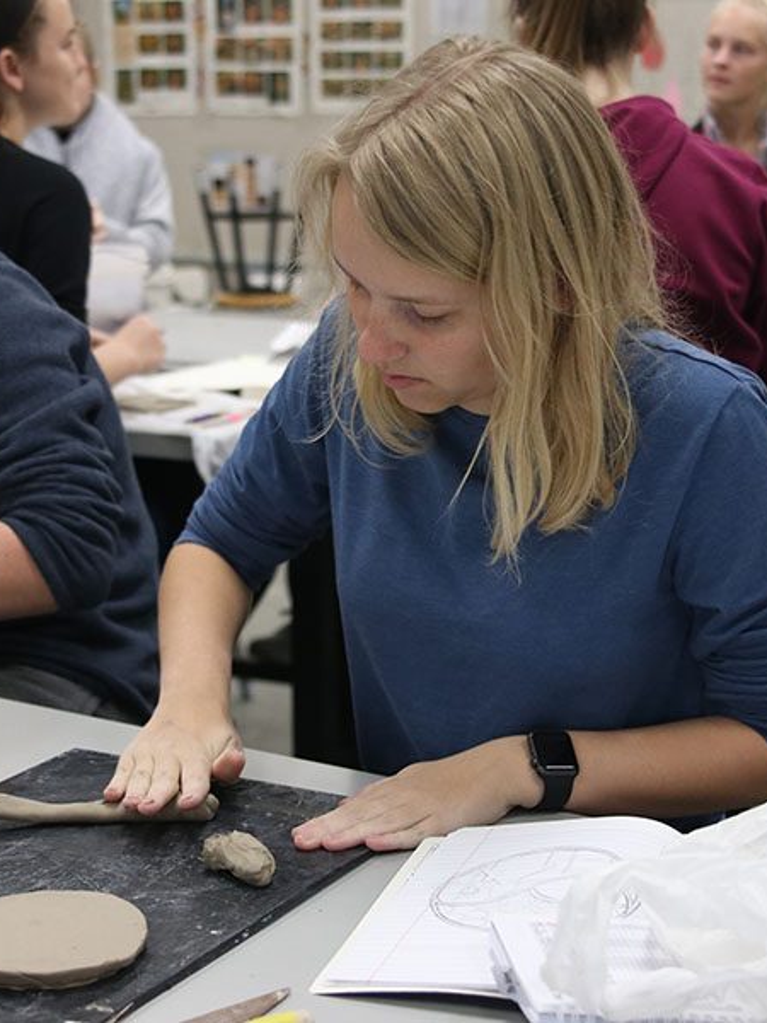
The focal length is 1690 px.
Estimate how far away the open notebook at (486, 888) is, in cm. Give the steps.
Opposite edges: (310, 989), (679, 833)
Real size ≈ 26.2 cm
Size in the image = √((679 − 310)² + (989 − 833)²) = 401 px
Depth = focal length × real size ÷ size in the image = 1690 × 26.2 ÷ 401 = 110.4 cm
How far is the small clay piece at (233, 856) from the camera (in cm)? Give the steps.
Opposite edges: (203, 841), (275, 870)
Real size ≈ 5.3 cm
Size in the image = √((275 − 203)² + (870 − 841)²) = 78 px
Depth = focal length × real size ÷ size in the image = 1690 × 5.3 ÷ 78 = 114.8 cm
